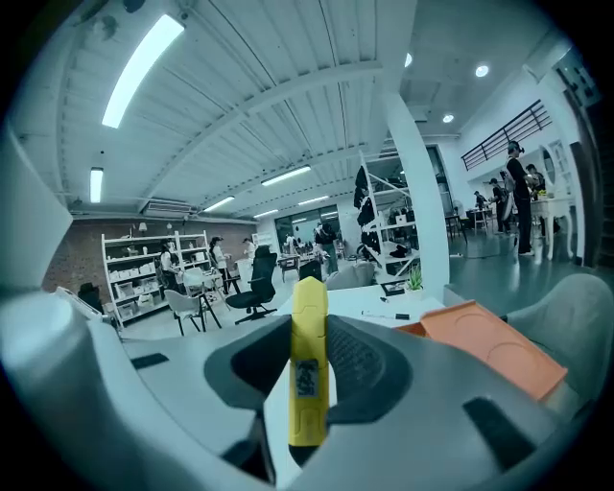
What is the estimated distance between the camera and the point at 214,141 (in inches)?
73.86

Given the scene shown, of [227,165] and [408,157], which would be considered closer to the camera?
[408,157]

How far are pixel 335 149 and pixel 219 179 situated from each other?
9.654ft

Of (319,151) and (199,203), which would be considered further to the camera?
(199,203)

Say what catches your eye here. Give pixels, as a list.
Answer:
- utility knife [309,369]

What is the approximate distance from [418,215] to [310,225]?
378.1cm

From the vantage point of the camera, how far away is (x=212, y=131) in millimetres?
1501

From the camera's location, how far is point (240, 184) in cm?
373.5

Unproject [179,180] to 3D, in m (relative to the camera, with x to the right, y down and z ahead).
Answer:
(-3.024, -1.501, 2.544)

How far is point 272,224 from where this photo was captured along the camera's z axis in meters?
5.105

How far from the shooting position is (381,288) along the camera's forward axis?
1.976 ft

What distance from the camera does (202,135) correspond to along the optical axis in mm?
1557

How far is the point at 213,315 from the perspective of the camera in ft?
5.350

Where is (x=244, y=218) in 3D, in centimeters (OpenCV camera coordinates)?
(-241.0, -99.0, 503.3)

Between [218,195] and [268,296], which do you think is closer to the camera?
[268,296]

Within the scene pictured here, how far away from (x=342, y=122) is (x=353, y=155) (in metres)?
0.958

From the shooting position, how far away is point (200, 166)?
7.784 ft

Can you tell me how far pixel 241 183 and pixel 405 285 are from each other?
14.295 feet
